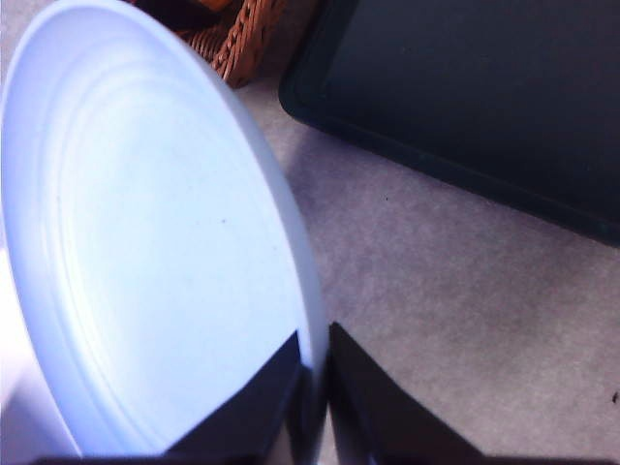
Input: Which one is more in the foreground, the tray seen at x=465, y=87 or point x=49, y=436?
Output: That's the tray seen at x=465, y=87.
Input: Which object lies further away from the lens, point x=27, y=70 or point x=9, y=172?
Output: That's point x=9, y=172.
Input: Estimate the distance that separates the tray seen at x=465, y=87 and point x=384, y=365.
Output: About 0.184 m, straight-line.
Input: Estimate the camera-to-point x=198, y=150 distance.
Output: Roughly 0.136 m from the viewpoint.
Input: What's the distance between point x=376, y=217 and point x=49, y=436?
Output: It's about 0.331 m.
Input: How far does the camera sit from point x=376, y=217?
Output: It's roughly 0.294 m from the lens.
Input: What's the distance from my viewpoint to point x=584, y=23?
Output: The depth is 0.254 m.
